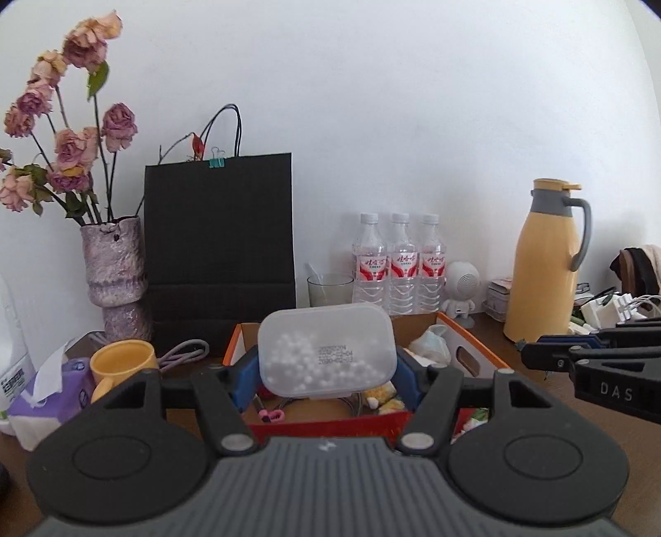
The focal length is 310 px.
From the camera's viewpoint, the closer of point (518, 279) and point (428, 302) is point (518, 279).
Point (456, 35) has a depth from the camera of 20.1 in.
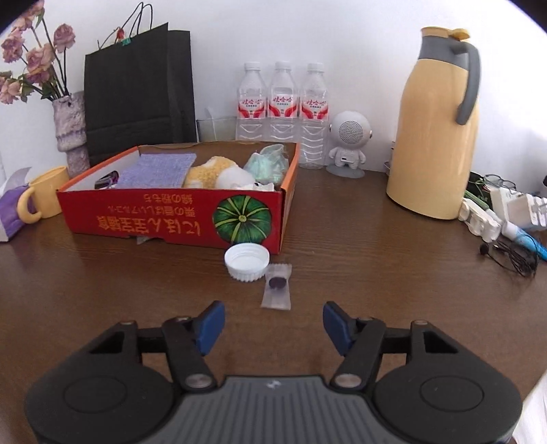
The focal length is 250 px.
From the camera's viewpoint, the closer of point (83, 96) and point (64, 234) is point (64, 234).
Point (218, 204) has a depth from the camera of 9.2 in.
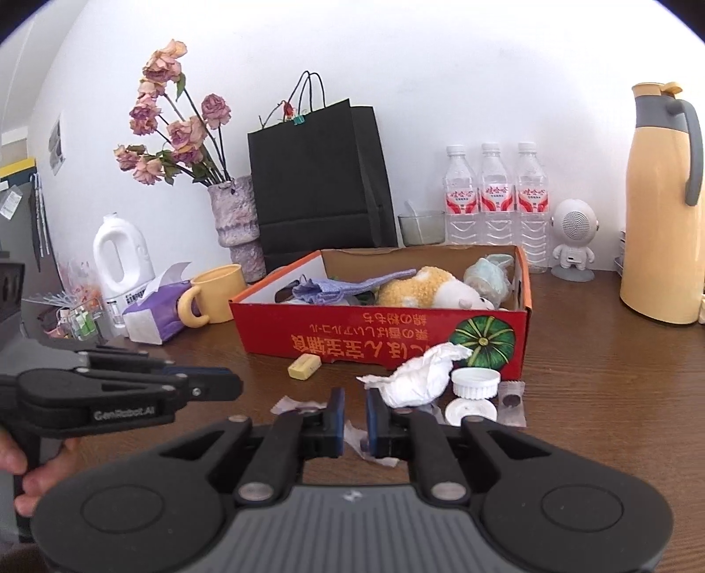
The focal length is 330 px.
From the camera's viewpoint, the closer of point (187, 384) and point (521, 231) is point (187, 384).
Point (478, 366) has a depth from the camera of 10.8 in.
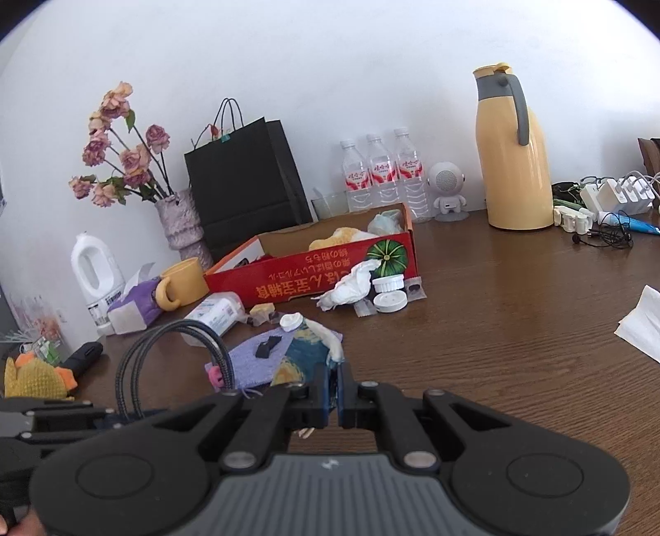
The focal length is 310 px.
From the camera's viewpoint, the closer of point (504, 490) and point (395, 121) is point (504, 490).
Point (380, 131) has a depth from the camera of 25.4 in.
